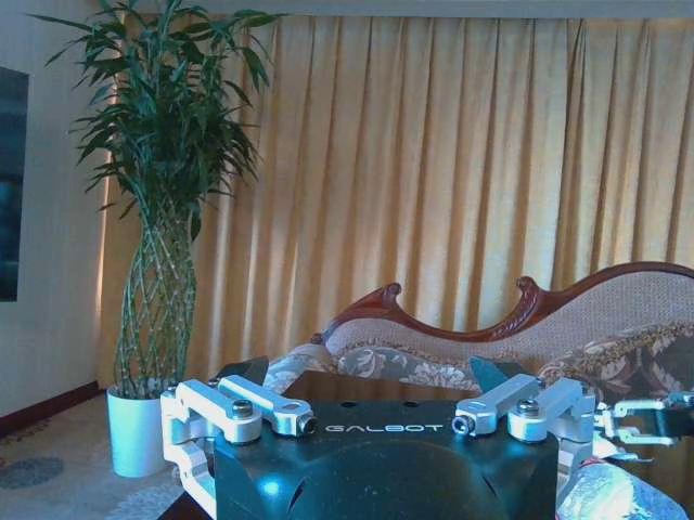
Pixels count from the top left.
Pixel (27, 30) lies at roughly two hundred two centimetres from the camera.
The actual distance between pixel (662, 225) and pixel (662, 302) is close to eighty-one centimetres.
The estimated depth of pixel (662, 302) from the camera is one hundred sixty-six centimetres.
